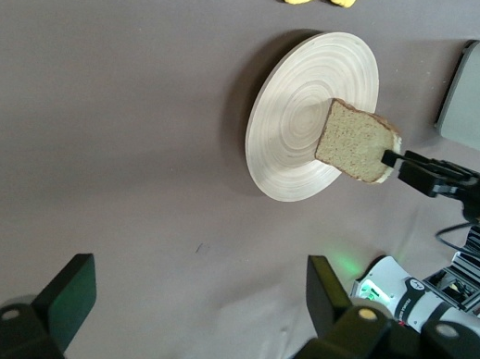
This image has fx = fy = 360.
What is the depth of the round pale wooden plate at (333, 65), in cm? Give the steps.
Actual size ≈ 28.9 cm
Edge pixels: (266, 193), (353, 35)
Apparent size = √((353 − 266)² + (193 − 35)²) = 180 px
Depth = focal length × actual size ÷ apparent size = 360 × 28.9 ÷ 180 = 57.8 cm
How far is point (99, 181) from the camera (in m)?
0.468
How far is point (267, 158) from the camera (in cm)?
58.3
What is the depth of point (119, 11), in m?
0.399
